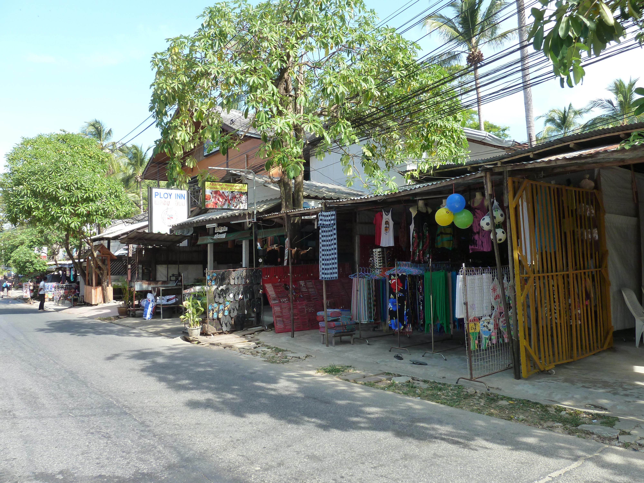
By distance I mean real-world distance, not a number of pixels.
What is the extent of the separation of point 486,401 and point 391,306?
3424 mm

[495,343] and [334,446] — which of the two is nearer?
[334,446]

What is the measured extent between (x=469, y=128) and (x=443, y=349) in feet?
36.2

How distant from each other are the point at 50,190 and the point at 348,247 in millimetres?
13169

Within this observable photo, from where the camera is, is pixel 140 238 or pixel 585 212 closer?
pixel 585 212

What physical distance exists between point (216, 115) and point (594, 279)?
961 cm

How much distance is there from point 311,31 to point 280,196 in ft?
18.1

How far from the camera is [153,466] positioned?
13.2 ft

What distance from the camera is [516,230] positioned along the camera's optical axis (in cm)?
698

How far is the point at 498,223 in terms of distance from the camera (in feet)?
24.1

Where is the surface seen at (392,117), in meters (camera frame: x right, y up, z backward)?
(2.14, 3.77, -13.25)

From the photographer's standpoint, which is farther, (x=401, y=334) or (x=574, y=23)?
(x=401, y=334)

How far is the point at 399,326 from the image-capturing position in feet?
30.0

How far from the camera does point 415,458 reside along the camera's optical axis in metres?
4.18

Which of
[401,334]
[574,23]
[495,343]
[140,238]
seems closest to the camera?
[574,23]

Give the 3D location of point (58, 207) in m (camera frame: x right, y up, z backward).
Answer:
(-11.07, 1.43, -18.30)

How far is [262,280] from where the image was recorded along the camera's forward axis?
1243 centimetres

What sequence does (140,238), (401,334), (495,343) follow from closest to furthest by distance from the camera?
1. (495,343)
2. (401,334)
3. (140,238)

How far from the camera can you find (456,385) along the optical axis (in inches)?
264

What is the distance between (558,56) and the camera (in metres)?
4.12

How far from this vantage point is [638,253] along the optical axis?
9.11m

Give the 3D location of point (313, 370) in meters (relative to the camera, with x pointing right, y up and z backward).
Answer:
(-0.16, -2.38, -8.02)

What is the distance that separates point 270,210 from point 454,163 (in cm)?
591
